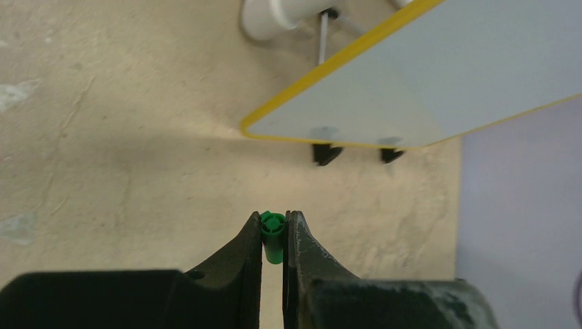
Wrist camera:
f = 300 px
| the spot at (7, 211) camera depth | 6.1 inches. |
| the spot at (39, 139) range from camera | 6.4 inches. |
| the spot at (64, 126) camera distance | 6.7 inches. |
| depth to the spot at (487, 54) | 7.3 inches. |
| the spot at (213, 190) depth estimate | 9.5 inches. |
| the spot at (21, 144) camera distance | 6.2 inches. |
